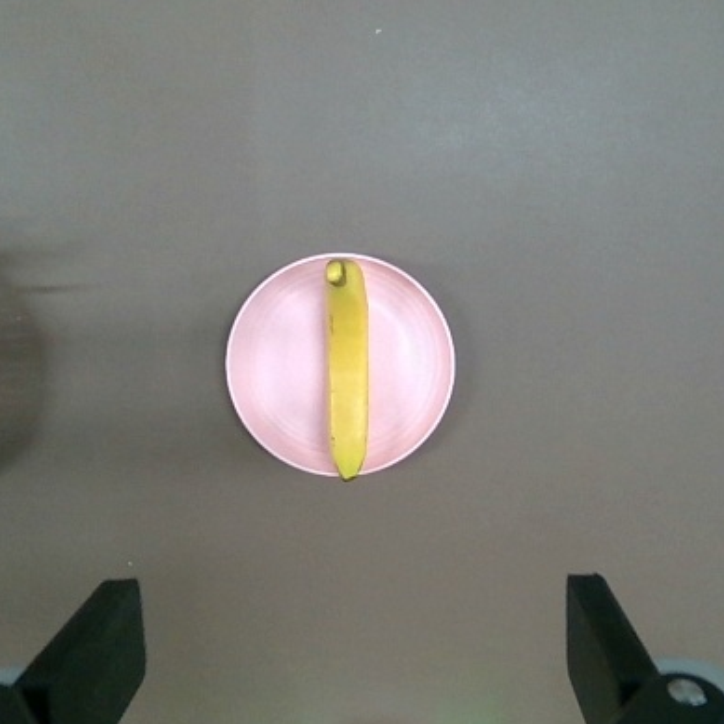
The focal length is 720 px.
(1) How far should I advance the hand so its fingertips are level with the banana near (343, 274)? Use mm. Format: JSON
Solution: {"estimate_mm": 438}
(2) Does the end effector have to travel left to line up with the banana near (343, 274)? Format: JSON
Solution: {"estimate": true}
